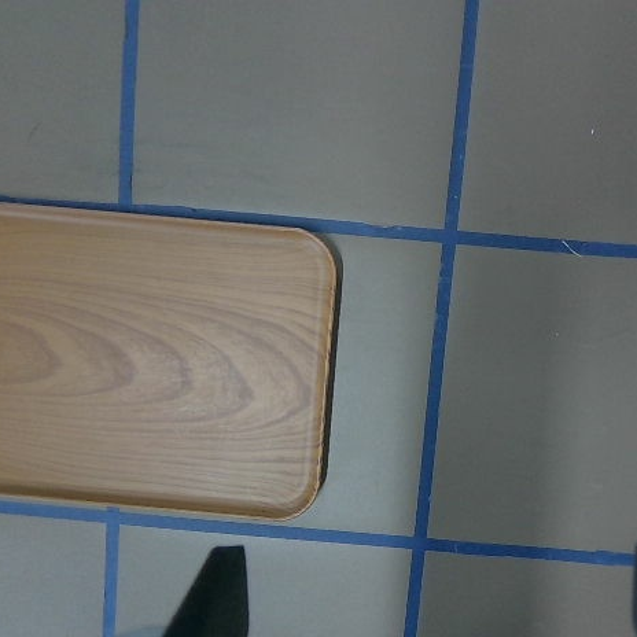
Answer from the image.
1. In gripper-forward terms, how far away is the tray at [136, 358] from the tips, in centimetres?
33
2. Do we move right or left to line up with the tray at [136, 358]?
left
